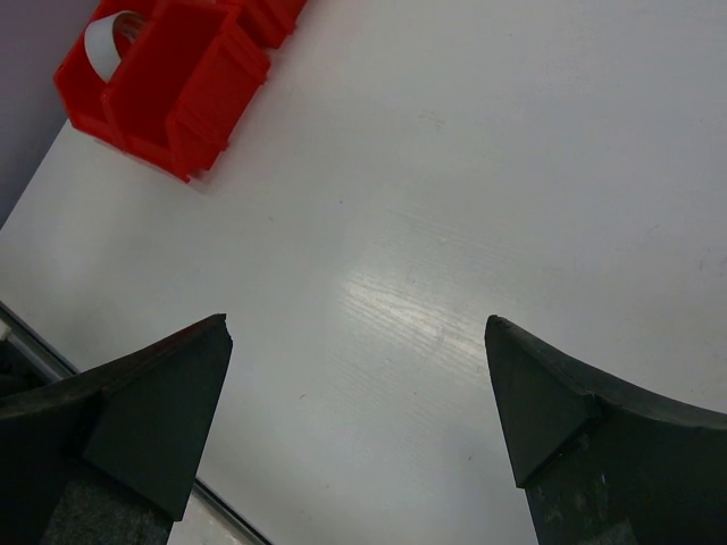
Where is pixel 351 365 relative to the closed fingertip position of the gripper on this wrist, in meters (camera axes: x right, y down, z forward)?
(-0.012, 0.060, 0.218)

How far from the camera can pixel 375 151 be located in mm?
421

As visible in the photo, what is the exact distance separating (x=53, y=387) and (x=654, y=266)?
33.9 centimetres

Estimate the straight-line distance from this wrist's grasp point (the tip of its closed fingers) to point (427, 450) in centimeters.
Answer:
21.4

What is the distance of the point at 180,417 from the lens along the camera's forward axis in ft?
0.365

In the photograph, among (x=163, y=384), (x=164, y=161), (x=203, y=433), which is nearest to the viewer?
(x=163, y=384)

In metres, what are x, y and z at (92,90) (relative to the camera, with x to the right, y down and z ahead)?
(-0.361, -0.230, 0.566)

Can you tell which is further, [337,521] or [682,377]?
[337,521]

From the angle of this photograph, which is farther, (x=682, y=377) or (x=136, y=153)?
(x=136, y=153)

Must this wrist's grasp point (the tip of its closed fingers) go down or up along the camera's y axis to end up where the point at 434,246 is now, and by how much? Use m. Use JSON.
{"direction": "up", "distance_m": 0.038}

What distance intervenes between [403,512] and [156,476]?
0.866ft

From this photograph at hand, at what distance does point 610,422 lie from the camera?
0.070m

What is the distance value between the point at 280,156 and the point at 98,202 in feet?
0.879

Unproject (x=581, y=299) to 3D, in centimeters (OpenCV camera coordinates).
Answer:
(14.8, 2.1, 31.7)

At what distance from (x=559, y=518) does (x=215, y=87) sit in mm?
478

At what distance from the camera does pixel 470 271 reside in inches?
13.90

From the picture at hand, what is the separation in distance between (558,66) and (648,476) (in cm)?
39.5

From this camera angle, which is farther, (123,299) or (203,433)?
(123,299)

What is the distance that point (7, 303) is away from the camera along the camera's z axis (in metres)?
0.566

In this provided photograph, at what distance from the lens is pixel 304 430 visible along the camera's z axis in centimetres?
36.5

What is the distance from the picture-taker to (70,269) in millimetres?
537

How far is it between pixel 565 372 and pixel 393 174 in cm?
33.2

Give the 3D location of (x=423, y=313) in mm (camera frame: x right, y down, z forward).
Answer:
(40, 36, 357)

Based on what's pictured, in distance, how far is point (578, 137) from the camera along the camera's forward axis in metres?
0.352

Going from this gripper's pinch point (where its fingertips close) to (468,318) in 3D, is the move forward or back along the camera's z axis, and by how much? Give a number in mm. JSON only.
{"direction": "forward", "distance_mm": 194}

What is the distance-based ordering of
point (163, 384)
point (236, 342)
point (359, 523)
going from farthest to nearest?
point (236, 342) → point (359, 523) → point (163, 384)

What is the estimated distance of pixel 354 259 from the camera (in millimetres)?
395
